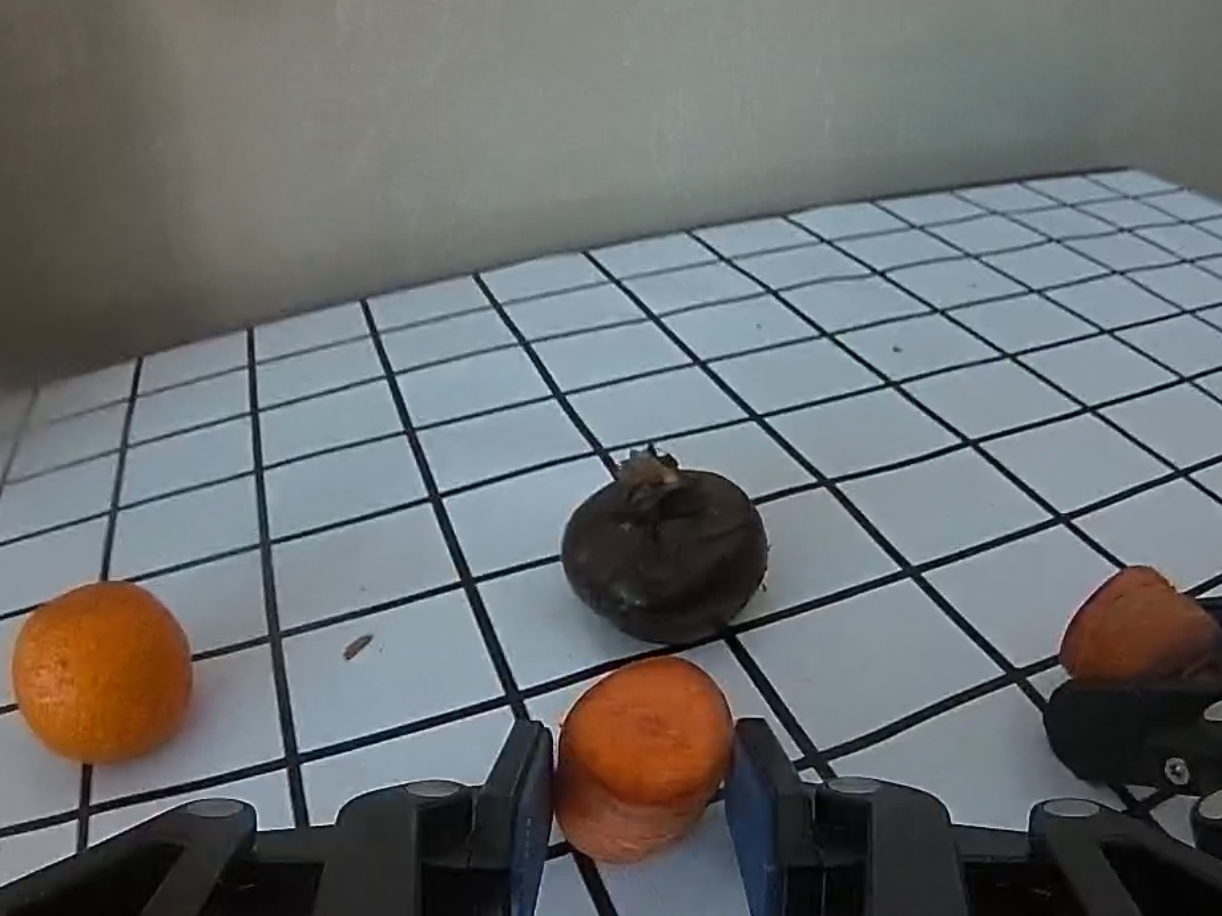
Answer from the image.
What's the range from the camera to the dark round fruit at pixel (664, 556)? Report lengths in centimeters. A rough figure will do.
Its depth is about 20 cm.
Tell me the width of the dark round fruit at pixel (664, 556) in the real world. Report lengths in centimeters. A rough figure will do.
Just about 4 cm.
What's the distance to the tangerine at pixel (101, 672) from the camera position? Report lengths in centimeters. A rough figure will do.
Somewhere near 17 cm.
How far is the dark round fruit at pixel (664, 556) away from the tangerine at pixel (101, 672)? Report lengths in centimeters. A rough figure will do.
That's roughly 12 cm.
